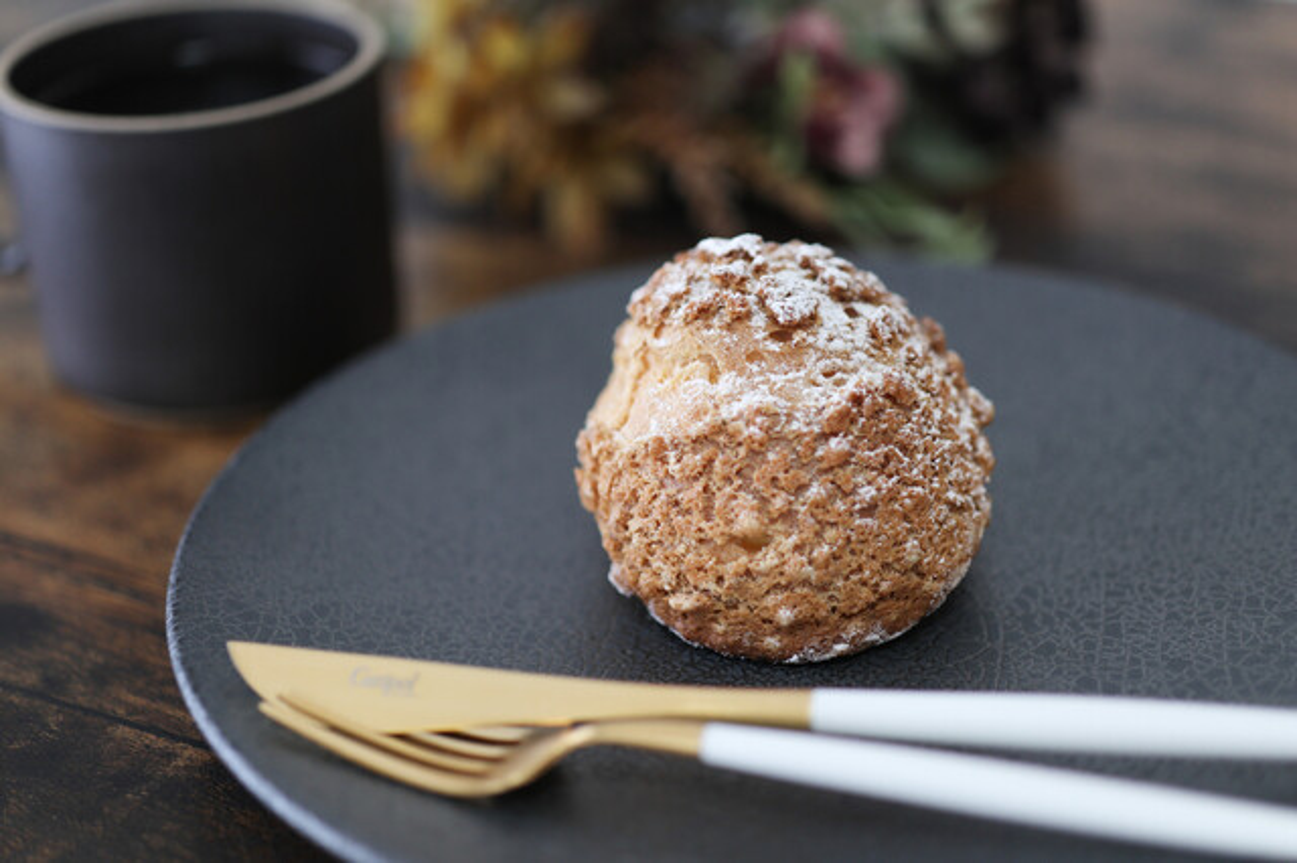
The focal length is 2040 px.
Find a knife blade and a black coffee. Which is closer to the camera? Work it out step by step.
Knife blade: pixel (487, 691), depth ≈ 33.4 cm
Black coffee: pixel (183, 65), depth ≈ 49.3 cm
Depths: 33.4 < 49.3
Closer: knife blade
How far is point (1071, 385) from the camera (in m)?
0.432
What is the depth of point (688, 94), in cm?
55.3
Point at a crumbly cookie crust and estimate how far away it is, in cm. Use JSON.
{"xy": [783, 454], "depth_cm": 35.5}
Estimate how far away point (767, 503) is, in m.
0.355
